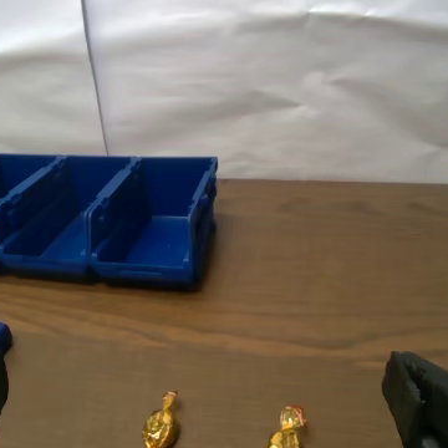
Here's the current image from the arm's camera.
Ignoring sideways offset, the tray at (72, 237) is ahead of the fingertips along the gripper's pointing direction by 13.5 inches.
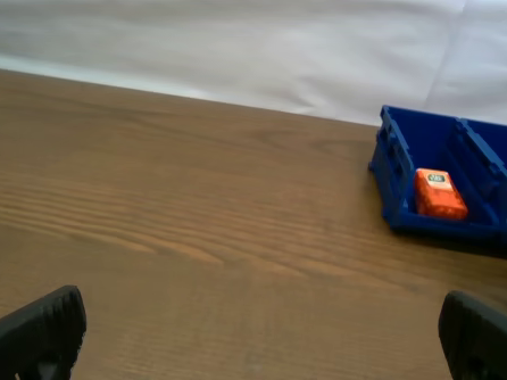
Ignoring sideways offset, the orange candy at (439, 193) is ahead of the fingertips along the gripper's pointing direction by 10.5 inches.
